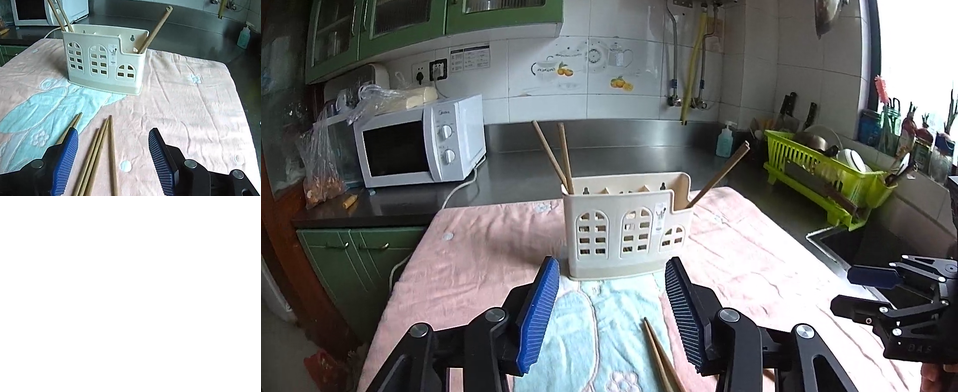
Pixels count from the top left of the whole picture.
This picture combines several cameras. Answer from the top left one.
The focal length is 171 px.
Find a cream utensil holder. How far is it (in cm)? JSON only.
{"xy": [104, 59], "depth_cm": 37.2}
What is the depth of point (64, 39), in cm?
37.8
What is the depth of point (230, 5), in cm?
79.0
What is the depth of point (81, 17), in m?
1.029
